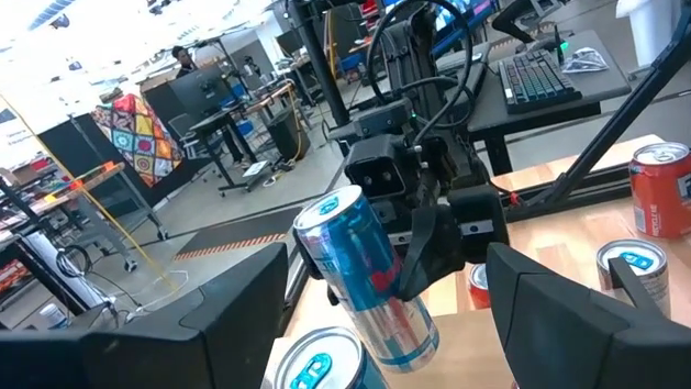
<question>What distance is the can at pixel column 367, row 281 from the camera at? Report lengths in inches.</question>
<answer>8.8 in</answer>
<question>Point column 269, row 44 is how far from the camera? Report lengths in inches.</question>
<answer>213.3 in</answer>
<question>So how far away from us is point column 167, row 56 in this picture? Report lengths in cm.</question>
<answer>515.8 cm</answer>
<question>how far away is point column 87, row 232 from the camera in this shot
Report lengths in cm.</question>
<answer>385.5 cm</answer>
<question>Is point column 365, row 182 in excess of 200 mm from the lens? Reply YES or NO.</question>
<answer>YES</answer>
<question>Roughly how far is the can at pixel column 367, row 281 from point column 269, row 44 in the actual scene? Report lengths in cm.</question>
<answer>581.4 cm</answer>
